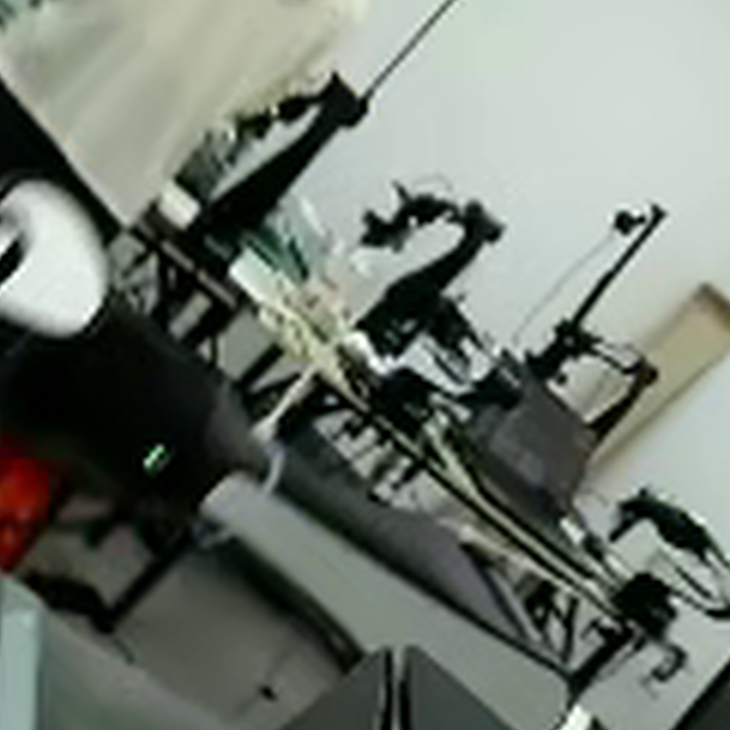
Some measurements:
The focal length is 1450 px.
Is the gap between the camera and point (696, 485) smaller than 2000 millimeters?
No

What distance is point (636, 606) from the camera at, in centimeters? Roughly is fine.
Roughly 309 centimeters.

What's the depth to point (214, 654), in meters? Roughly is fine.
The depth is 3.37 meters.

